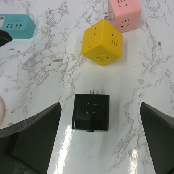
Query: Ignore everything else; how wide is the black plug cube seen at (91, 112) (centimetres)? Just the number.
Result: 5.7
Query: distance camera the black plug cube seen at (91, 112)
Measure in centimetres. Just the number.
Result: 22.7
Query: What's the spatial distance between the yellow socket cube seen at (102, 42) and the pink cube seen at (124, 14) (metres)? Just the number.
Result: 0.099
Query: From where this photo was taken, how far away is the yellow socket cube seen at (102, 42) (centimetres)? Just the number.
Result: 24.4
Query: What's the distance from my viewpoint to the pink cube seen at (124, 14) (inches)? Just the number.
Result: 11.5
